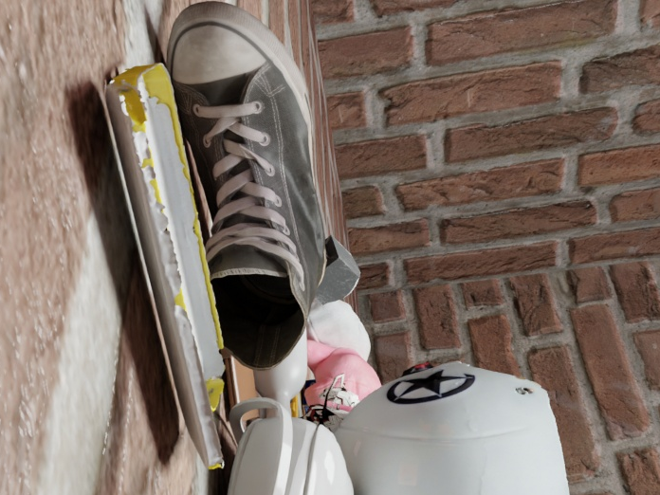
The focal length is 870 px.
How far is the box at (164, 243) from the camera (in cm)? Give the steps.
Opposite edges: (131, 67), (217, 467)
Physical size ≈ 22.8 cm
Size in the image = √((217 − 131)² + (467 − 67)²) = 409 px
Depth = focal length × physical size ÷ size in the image = 870 × 22.8 ÷ 409 = 48.5 cm
